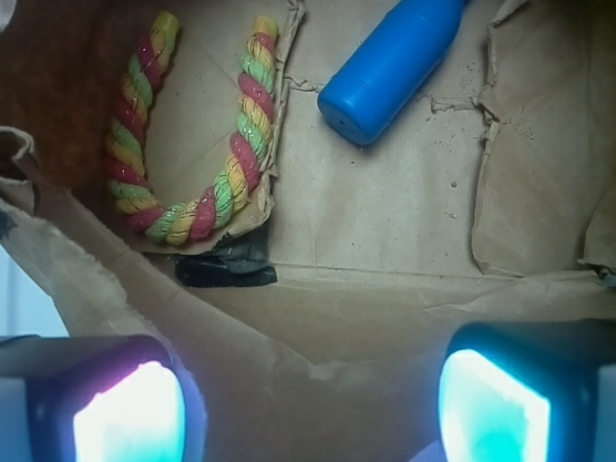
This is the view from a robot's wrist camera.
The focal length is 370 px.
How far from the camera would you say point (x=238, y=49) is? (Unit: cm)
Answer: 19.0 cm
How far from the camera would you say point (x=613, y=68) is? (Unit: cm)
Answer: 15.9 cm
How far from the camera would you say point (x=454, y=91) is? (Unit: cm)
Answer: 17.8 cm
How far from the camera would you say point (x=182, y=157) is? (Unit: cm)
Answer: 18.4 cm
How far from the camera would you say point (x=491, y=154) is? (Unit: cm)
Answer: 17.6 cm
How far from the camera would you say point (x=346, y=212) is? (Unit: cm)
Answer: 17.9 cm
